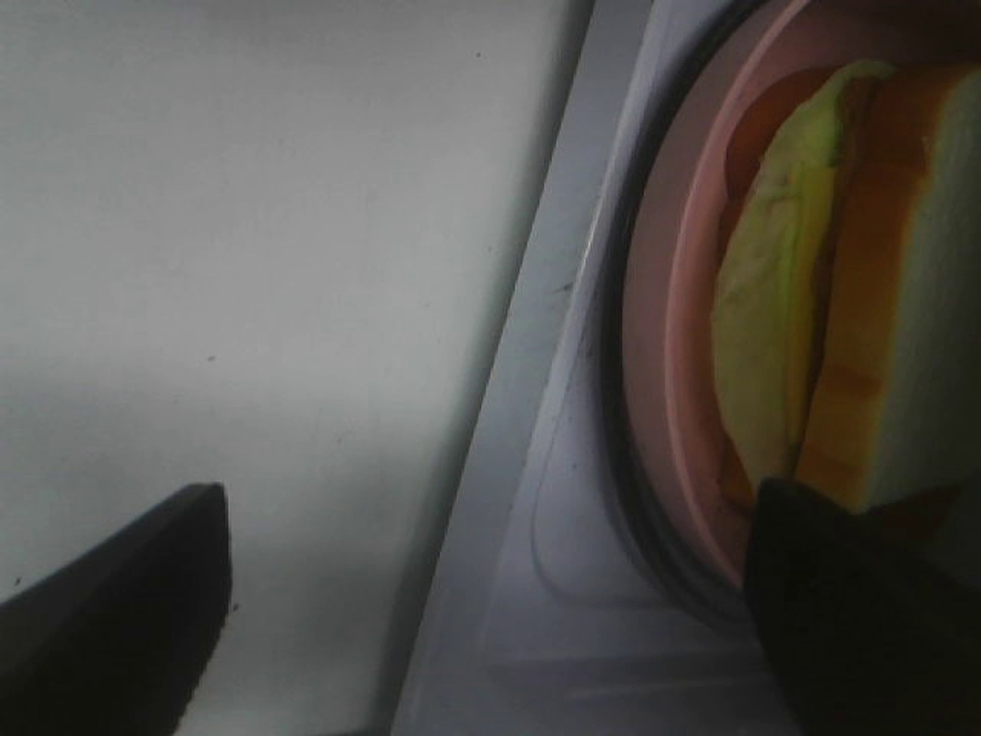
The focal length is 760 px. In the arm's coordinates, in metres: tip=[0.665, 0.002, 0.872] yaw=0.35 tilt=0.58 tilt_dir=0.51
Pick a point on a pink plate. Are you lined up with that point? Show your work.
Pink plate: at (682, 468)
Going straight down, the gripper lands at: (248, 347)
Gap right in the picture ~ 0.092 m
Gap up in the picture ~ -0.030 m
Picture right, in the arm's axes = (cos(yaw), sin(yaw)) = (cos(0.35), sin(0.35)) = (0.939, 0.343)
Picture up, in the arm's axes = (-sin(yaw), cos(yaw)) = (-0.343, 0.939)
Move = gap right * picture right + gap up * picture up = 0.092 * (0.939, 0.343) + (-0.030) * (-0.343, 0.939) = (0.097, 0.003) m
Goal = tip + move = (0.665, 0.002) + (0.097, 0.003) = (0.762, 0.005) m
Distance to move = sqrt(0.097**2 + 0.003**2) = 0.097 m
Lined up (within 0.02 m)? 0.097 >= 0.02, so no
